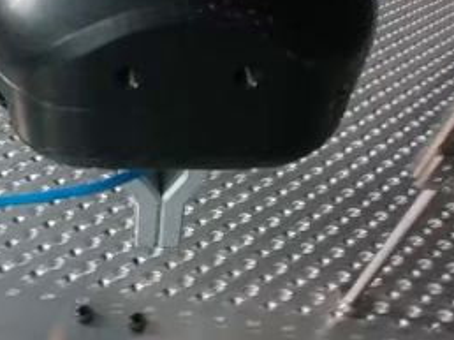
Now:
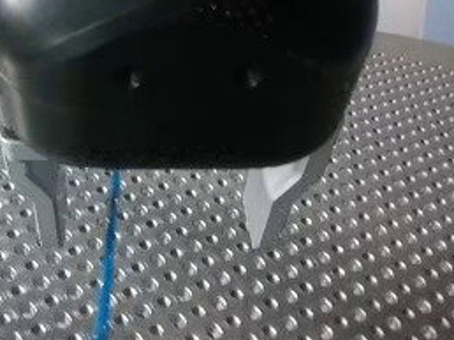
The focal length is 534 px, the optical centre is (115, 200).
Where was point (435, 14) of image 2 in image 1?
out of view
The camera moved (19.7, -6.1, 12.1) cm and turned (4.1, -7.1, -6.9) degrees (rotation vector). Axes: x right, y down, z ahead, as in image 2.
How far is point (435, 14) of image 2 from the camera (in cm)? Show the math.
Same point in image 1: out of view, so can't triangulate
Depth by eye: about 85.3 cm
